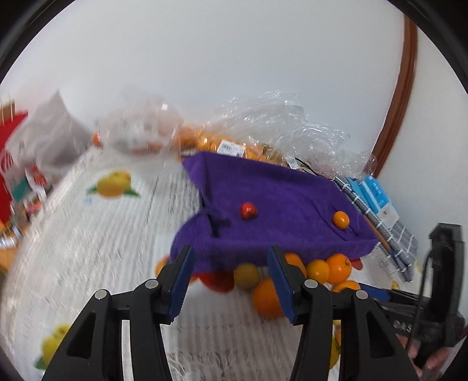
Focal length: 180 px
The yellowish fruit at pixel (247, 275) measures 0.027 m across.
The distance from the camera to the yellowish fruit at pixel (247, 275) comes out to 0.165 m.
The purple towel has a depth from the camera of 0.290 m.
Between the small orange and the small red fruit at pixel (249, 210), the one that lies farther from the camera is the small orange.
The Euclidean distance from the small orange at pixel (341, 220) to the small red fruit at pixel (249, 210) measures 0.191 m.
